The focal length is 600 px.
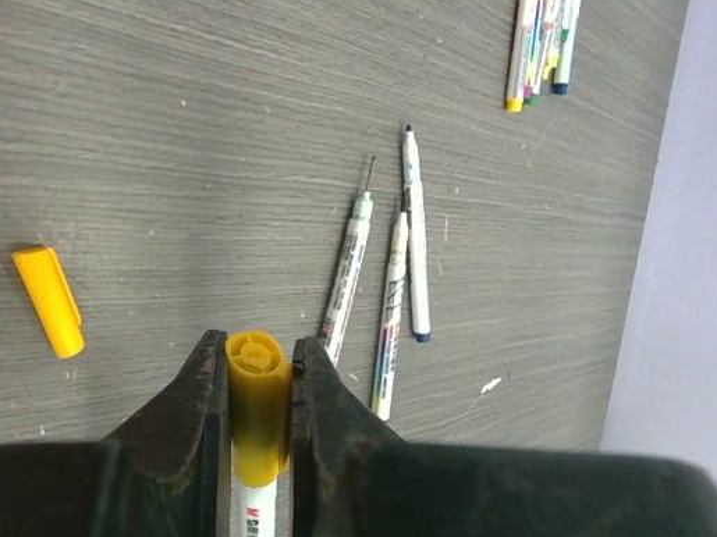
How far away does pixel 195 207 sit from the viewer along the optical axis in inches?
9.60

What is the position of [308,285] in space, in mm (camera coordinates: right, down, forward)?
(-26, 9, 303)

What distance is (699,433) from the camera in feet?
2.21

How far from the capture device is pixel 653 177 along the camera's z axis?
69.8 cm

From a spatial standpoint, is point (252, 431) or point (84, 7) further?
point (84, 7)

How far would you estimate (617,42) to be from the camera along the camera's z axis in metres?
0.55

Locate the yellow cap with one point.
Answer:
(258,427)

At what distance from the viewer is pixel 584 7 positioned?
1.590 ft

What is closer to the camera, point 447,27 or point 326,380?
point 326,380

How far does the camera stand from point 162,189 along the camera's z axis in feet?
0.75

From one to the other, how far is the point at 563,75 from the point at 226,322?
32.5 cm

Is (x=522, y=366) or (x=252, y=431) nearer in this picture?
(x=252, y=431)

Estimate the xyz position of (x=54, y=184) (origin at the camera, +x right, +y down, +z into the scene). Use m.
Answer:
(-0.106, -0.030, 0.197)

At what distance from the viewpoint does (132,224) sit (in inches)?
8.77

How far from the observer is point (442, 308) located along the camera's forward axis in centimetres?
40.3

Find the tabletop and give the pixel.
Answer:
[96,107]

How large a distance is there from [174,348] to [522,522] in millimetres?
231

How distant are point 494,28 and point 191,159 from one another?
0.24 metres

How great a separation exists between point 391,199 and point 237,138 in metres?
0.11
